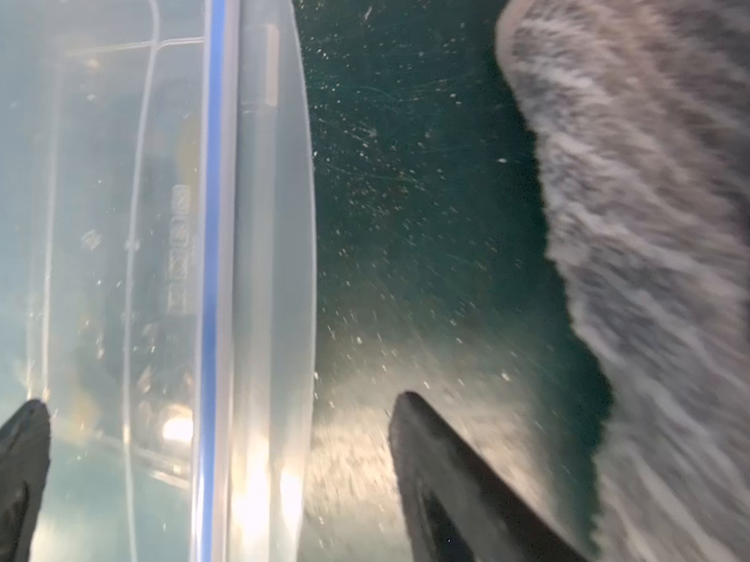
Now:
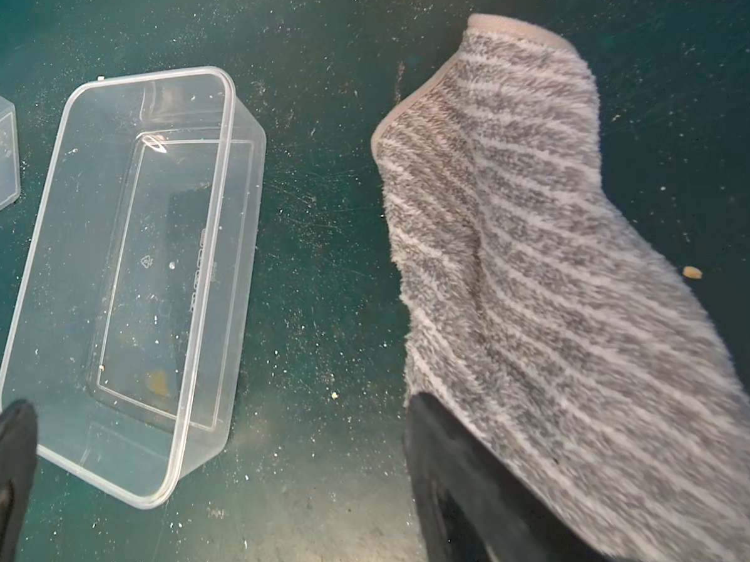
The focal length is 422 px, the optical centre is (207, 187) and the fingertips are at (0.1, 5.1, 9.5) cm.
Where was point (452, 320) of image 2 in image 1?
[743, 417]
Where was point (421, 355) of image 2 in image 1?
[668, 486]
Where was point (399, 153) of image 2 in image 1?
[577, 48]
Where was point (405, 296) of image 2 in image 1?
[598, 337]
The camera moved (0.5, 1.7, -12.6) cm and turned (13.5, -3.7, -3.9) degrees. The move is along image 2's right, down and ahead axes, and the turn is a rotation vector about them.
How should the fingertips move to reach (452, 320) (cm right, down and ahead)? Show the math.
Match in image 1: (743, 417)
Lens distortion: small
With the camera's turn undone = (743, 417) rotated by (-13.5, 3.7, 3.9) degrees = (924, 658)
Shift in x = 924 − 452 = 472 px
Pixels from centre = 924 − 207 = 717 px
Depth = (focal length × move right − pixels from centre × move ahead) ÷ shift = (422 × 0.5 − 717 × (-12.6)) ÷ 472 = (211 − (-9034.2)) ÷ 472 = 9245.2 ÷ 472 = 19.6 cm
Right of the camera ≈ 11.4 cm
Down from the camera ≈ 5.8 cm
From the fingertips = (right, down, depth) − fingertips = (11.4, 5.8, 19.6) − (0.1, 5.1, 9.5) = (11.3, 0.7, 10.1) cm
Between the fingers? no
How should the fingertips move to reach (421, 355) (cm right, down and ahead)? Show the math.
Match in image 1: (668, 486)
Lens distortion: small
With the camera's turn undone = (668, 486) rotated by (-13.5, 3.7, 3.9) degrees = (839, 760)
Shift in x = 839 − 421 = 418 px
Pixels from centre = 839 − 207 = 632 px
Depth = (focal length × move right − pixels from centre × move ahead) ÷ shift = (422 × 0.5 − 632 × (-12.6)) ÷ 418 = (211 − (-7963.2)) ÷ 418 = 8174.2 ÷ 418 = 19.6 cm
Right of the camera ≈ 10.0 cm
Down from the camera ≈ 7.3 cm
From the fingertips = (right, down, depth) − fingertips = (10.0, 7.3, 19.6) − (0.1, 5.1, 9.5) = (9.9, 2.2, 10.1) cm
Between the fingers? no
